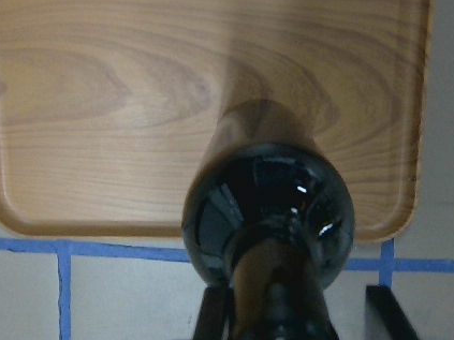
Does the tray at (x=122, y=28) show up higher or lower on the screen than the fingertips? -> Higher.
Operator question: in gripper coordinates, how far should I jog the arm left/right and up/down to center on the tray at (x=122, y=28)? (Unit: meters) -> 0.106 meters left / 0.112 meters up.
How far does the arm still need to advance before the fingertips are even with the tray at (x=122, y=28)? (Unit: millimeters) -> Approximately 193 millimeters.
